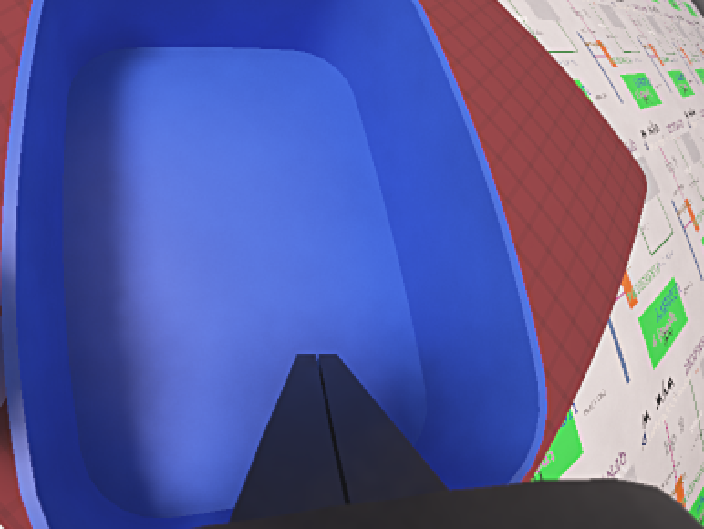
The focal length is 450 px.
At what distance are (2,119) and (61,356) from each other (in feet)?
0.368

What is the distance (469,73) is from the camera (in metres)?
0.272

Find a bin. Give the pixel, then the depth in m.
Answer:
[243,230], 0.178 m

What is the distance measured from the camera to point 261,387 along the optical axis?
165mm

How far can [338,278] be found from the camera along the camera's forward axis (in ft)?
0.623

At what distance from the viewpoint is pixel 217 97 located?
19.0 centimetres

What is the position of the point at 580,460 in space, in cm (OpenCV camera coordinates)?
(13.7, 11.5, 22.7)

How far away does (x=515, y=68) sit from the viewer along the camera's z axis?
0.298 metres

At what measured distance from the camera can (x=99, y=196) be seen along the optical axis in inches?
6.15

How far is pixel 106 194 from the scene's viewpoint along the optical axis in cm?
15.8

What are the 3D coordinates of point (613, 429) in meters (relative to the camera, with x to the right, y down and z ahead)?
(0.169, 0.106, 0.245)

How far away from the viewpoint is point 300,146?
200 millimetres
